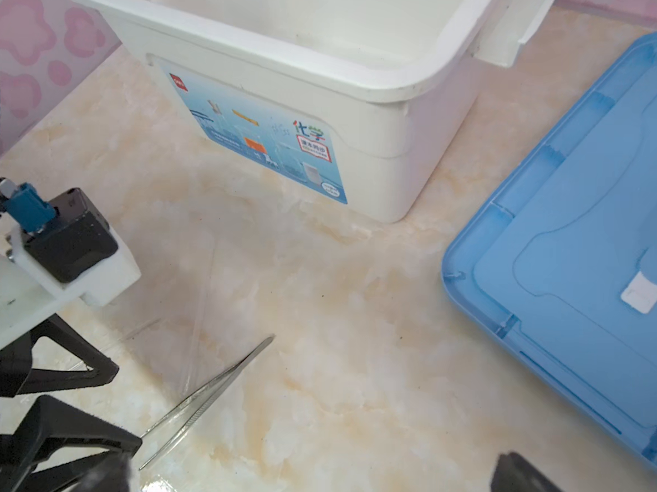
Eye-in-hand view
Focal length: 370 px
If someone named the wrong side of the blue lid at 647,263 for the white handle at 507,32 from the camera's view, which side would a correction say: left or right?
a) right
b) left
b
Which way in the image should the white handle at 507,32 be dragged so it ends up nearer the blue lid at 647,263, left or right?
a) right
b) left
a
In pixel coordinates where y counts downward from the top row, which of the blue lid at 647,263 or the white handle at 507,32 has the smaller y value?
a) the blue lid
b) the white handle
b
